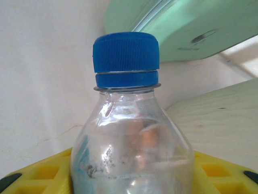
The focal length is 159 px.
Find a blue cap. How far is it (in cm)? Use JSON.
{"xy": [125, 58], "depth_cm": 7.2}
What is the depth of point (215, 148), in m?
0.183
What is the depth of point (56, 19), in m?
0.286
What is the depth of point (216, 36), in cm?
23.8
